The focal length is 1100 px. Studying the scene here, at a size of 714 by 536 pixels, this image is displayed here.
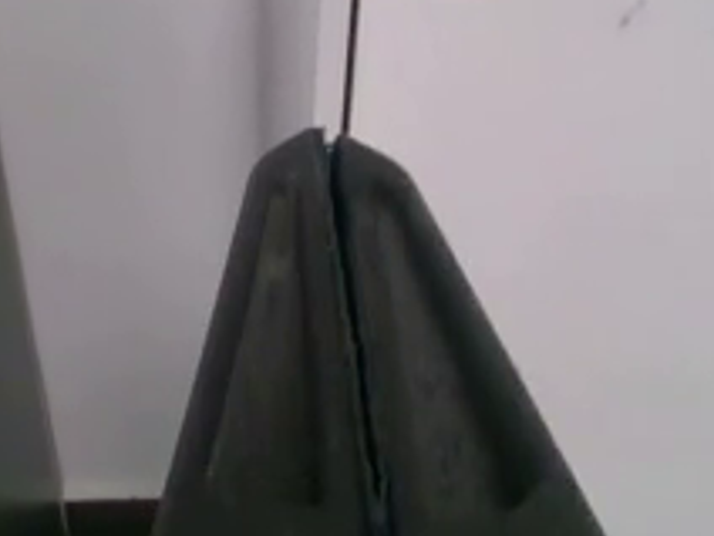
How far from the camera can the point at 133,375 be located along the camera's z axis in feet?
2.220

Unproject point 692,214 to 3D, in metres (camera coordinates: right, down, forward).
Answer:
(0.088, -0.015, 0.303)

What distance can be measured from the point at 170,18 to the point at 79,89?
0.199 feet

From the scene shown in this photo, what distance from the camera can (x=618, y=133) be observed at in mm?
280

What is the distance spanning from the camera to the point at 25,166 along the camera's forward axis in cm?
55.3

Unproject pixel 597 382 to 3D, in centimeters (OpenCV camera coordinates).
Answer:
(7.3, 3.5, 35.2)

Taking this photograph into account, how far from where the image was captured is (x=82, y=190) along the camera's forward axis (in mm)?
568

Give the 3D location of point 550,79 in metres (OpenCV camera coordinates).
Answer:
(0.045, -0.045, 0.266)

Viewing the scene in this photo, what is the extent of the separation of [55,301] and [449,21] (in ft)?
1.401

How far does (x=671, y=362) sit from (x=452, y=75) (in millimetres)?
135

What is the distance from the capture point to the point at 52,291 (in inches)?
24.35

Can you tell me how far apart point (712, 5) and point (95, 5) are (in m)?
0.314

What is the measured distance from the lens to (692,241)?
311 mm

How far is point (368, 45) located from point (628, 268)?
4.29 inches

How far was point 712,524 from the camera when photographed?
421 mm

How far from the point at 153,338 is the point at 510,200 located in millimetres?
402

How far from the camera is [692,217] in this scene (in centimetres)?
30.4

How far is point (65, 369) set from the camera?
66.8 cm
